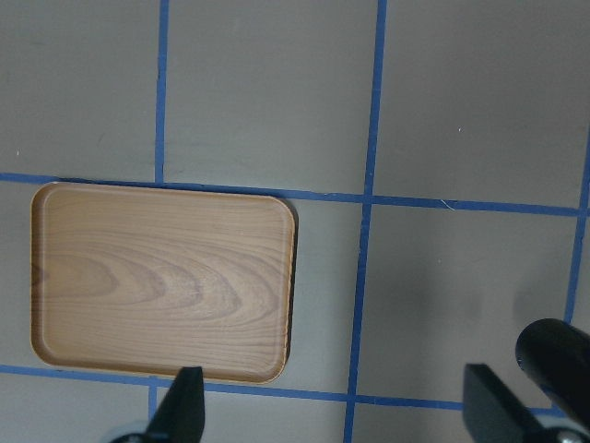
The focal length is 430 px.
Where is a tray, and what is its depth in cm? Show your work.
Location: (154, 281)
Opposite edges: (31, 273), (290, 291)
Size in the image = sqrt((290 - 31)**2 + (291 - 273)**2) = 260 px
Real size ~ 31.3 cm
Depth = focal length * real size / size in the image = 430 * 31.3 / 260 = 51.8 cm
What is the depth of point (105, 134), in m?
0.497
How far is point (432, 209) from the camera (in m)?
0.489
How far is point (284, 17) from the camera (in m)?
0.475
